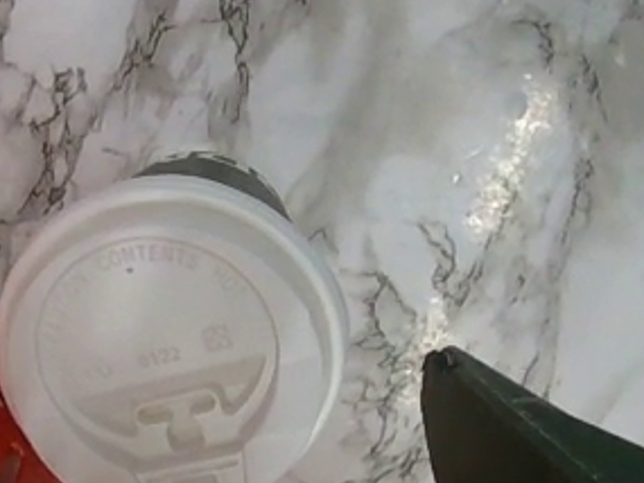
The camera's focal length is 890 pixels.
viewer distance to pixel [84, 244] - 20.5 cm
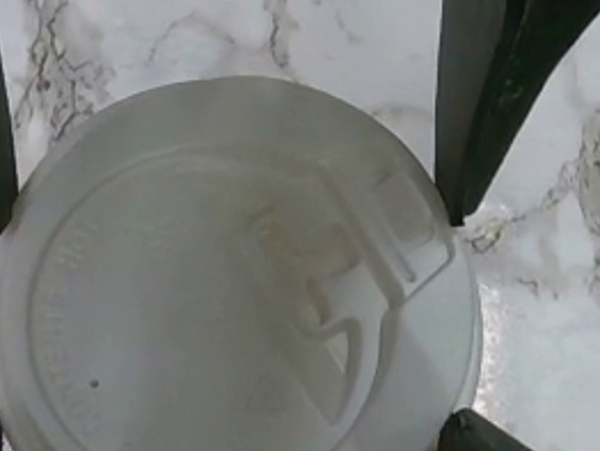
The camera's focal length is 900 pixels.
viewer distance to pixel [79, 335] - 13.7 cm
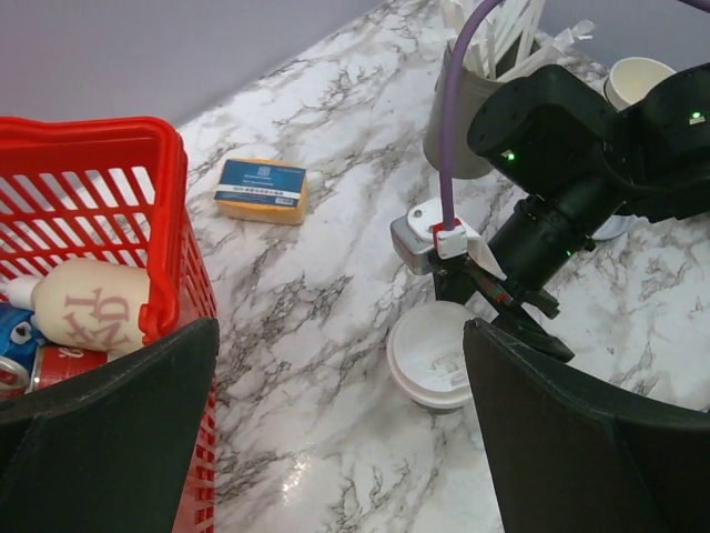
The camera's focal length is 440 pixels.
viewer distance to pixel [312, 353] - 46.8 cm
